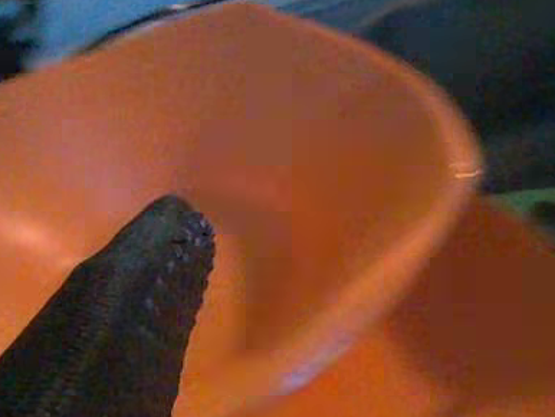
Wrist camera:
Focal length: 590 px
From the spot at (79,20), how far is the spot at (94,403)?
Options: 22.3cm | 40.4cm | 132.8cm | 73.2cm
40.4cm
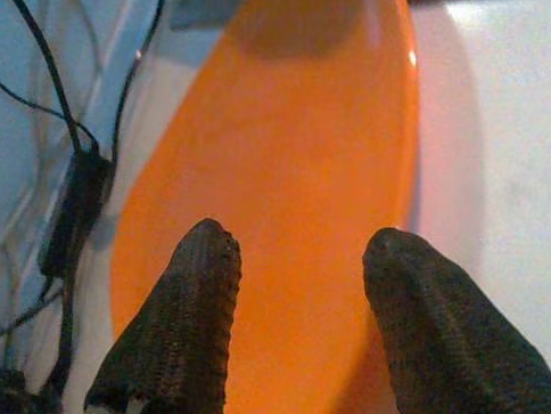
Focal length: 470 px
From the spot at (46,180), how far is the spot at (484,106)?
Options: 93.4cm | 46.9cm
46.9cm
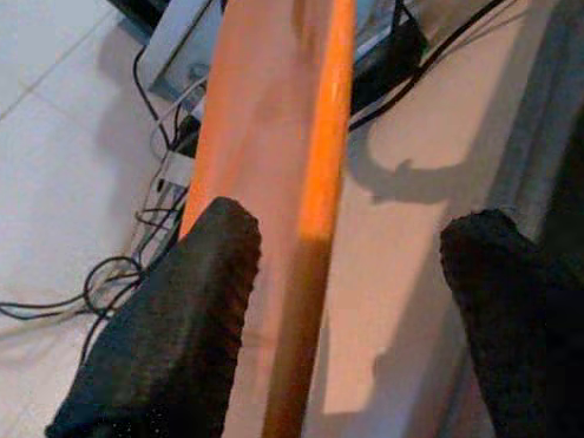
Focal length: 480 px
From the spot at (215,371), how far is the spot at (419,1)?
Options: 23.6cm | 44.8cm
44.8cm
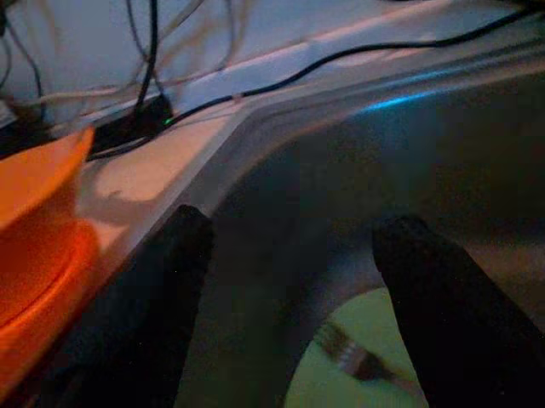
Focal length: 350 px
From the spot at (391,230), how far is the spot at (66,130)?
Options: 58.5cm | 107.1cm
58.5cm
